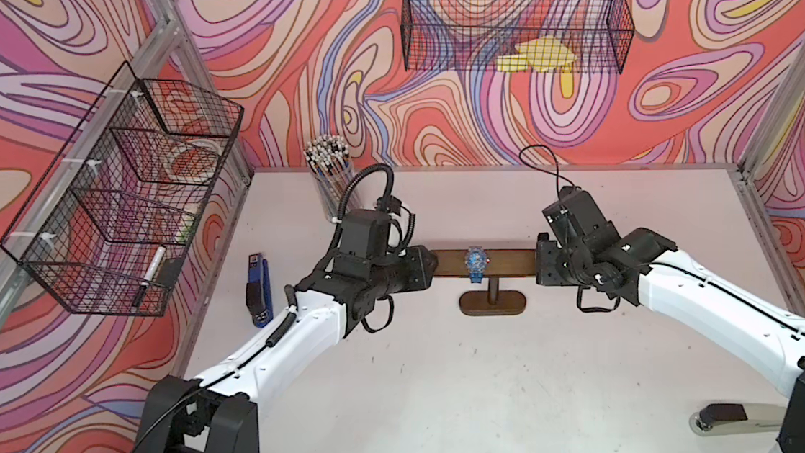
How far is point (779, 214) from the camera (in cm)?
116.7
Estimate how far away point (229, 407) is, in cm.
43.9
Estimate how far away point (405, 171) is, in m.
1.261
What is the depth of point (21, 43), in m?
0.660
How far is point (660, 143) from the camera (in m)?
1.224
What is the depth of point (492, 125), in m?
1.181
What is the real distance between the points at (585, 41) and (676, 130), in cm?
32.6
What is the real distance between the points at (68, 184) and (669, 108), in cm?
107.9
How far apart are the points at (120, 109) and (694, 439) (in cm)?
101.8
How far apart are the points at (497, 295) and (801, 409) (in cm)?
57.5
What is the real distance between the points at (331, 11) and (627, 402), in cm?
87.0
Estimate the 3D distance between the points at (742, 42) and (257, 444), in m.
1.064
